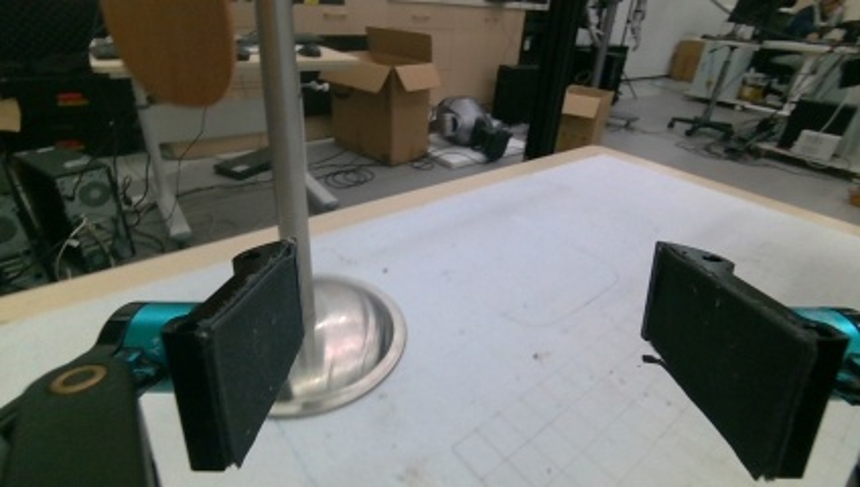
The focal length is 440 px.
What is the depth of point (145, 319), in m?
0.073
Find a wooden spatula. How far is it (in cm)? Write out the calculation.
Location: (171, 35)
Edges: (120, 53), (234, 53)
Size in the image = 234 - 120 = 114 px
Actual size ≈ 5.5 cm
Distance from the camera = focal length × actual size / size in the image = 440 × 5.5 / 114 = 21.2 cm
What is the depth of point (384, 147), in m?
2.410
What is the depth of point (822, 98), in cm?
298.4
